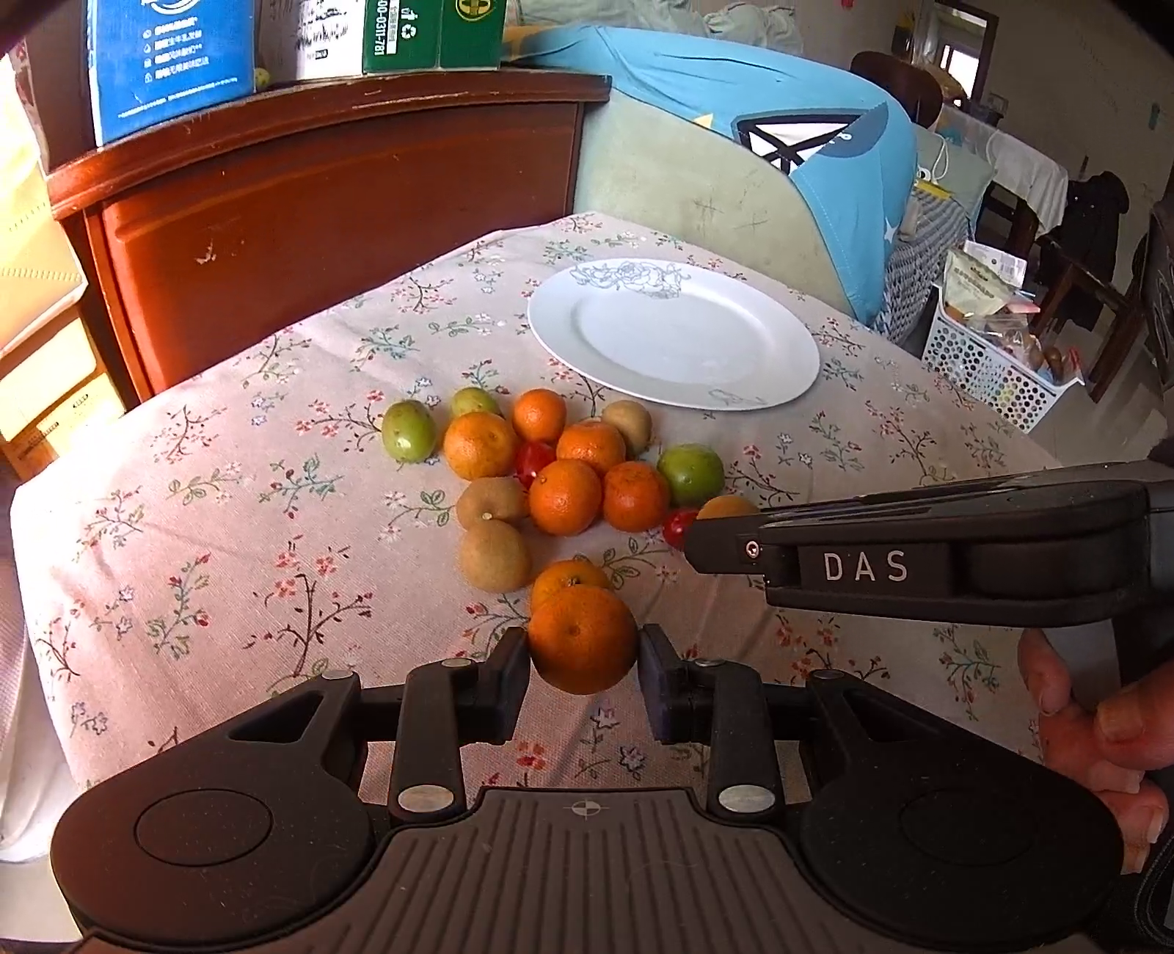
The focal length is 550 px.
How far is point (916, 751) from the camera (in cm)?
6.3
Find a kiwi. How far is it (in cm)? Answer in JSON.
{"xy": [491, 498], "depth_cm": 22.3}
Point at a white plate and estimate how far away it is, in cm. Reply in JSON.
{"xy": [666, 332], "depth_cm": 36.6}
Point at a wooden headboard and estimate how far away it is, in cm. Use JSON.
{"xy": [218, 227], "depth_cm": 25.7}
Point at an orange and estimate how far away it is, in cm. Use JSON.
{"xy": [580, 641], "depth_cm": 13.9}
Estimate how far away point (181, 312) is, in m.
0.269
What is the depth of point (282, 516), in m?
0.227
